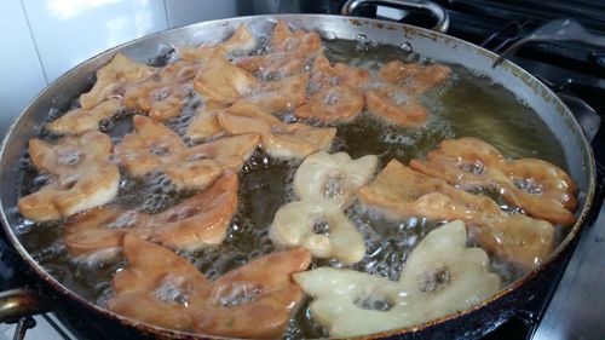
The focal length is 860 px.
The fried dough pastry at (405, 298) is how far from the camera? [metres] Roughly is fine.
The fried dough pastry at (405, 298) sits about 0.56 metres away.
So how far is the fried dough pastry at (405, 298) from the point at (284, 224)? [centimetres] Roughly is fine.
About 10 centimetres.
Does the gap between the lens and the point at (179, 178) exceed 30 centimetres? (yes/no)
Yes.
